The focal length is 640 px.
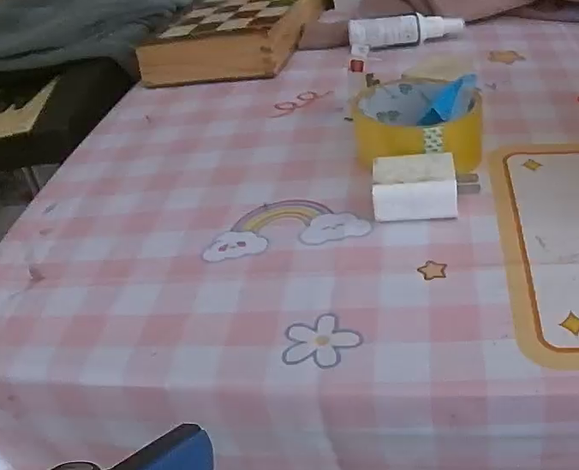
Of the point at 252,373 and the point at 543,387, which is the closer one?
the point at 543,387

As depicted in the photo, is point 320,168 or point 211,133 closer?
point 320,168

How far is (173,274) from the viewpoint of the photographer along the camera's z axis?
1.311 ft

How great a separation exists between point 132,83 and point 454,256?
481 millimetres

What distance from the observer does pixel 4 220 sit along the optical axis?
1241 millimetres

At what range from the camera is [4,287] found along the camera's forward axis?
0.425m

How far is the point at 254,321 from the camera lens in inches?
13.82

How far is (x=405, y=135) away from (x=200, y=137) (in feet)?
0.670

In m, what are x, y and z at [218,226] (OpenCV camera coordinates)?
(-0.048, -0.006, 0.432)

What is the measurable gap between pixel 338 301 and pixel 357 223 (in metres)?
0.073

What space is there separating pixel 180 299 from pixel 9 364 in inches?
4.56

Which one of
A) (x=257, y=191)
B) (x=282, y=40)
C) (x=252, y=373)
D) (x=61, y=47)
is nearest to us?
(x=252, y=373)

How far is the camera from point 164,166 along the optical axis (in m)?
0.517

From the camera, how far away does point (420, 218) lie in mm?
398

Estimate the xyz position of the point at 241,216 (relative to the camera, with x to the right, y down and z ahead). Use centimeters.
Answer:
(-3.3, -1.3, 43.8)

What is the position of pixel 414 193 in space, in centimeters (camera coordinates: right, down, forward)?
(7.6, -2.6, 38.5)

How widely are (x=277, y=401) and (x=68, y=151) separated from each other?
422 millimetres

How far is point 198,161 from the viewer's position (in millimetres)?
511

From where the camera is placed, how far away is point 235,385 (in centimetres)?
31.5

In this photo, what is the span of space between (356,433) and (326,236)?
0.136 m

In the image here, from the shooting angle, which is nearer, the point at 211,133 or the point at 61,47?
the point at 211,133

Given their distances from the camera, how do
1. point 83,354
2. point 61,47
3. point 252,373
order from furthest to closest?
point 61,47
point 83,354
point 252,373

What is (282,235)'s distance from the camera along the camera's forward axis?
41.0 cm
